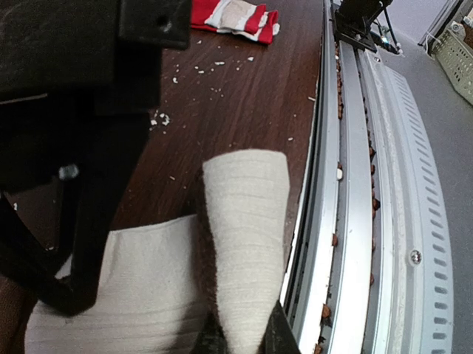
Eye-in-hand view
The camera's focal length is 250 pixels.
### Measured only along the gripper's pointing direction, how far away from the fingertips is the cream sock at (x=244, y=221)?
About 0.3 inches.

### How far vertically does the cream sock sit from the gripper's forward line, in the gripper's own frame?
Up: 1.6 inches.

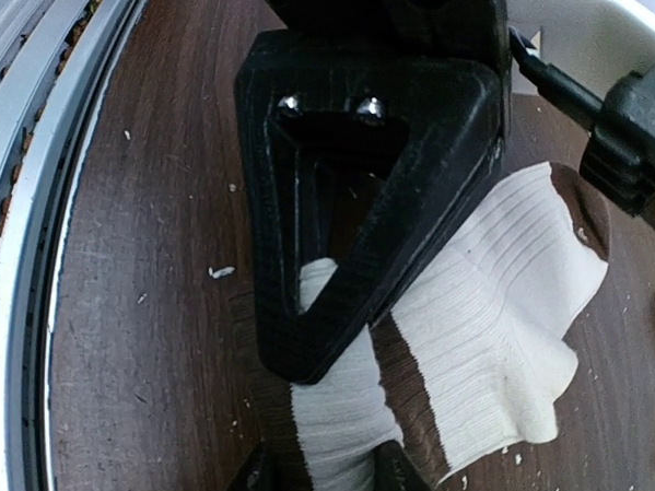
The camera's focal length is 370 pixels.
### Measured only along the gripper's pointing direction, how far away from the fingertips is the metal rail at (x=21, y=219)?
About 1.2 inches.

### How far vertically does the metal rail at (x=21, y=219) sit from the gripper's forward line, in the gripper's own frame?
Up: 2.4 inches.

